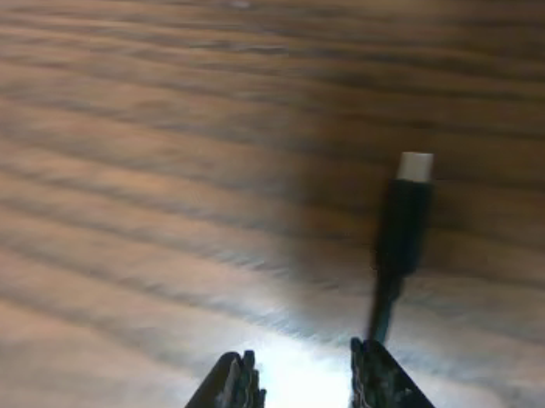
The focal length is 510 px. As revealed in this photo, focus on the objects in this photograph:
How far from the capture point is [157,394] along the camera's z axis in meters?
0.145

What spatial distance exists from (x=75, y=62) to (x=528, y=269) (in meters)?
0.134

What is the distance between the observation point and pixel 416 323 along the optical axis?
0.128 metres

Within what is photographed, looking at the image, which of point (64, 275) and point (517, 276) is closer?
point (517, 276)

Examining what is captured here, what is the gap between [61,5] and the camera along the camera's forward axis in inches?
5.74

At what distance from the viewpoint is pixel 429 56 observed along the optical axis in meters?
0.125

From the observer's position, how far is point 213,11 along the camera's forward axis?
0.447ft

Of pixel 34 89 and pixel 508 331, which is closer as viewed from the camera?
pixel 508 331

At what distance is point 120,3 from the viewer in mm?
142

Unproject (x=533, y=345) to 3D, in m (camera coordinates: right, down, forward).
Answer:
(0.065, 0.035, 0.123)

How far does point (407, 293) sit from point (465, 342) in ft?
0.061

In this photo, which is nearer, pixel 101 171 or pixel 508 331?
pixel 508 331

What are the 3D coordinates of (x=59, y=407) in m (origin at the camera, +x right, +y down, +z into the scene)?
(-0.064, 0.061, 0.152)

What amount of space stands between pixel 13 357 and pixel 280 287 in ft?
0.285

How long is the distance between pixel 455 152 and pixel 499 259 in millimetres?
29

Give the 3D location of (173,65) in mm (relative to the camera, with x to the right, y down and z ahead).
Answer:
(-27, -38, 139)

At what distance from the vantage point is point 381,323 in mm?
130

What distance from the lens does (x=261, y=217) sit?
136 millimetres

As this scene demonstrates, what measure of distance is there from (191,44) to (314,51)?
0.034 metres

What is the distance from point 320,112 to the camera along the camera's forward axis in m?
0.131
